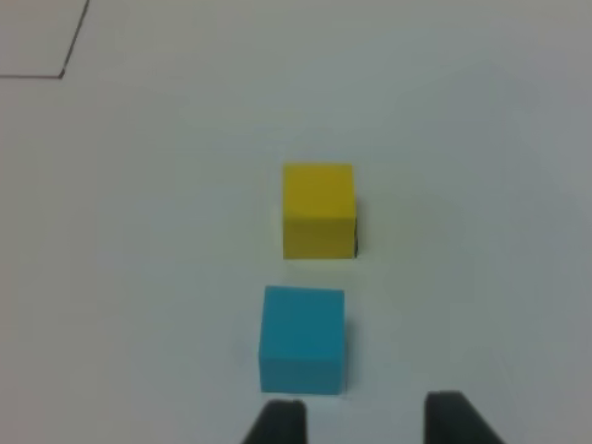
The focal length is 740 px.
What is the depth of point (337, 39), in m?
0.56
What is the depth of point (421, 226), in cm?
45.4
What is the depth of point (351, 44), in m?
0.56
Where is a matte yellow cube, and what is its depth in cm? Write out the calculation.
Location: (320, 198)
Edge pixels: (319, 163), (319, 258)
Apparent size = 258 - 163 = 95 px
Actual size ≈ 5.5 cm
Depth = focal length * actual size / apparent size = 740 * 5.5 / 95 = 42.8 cm
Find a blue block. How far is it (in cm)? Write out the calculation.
Location: (303, 330)
Edge pixels: (300, 392), (306, 288)
Apparent size = sqrt((306 - 300)^2 + (392 - 288)^2) = 104 px
Actual size ≈ 5.3 cm
Depth = focal length * actual size / apparent size = 740 * 5.3 / 104 = 37.7 cm
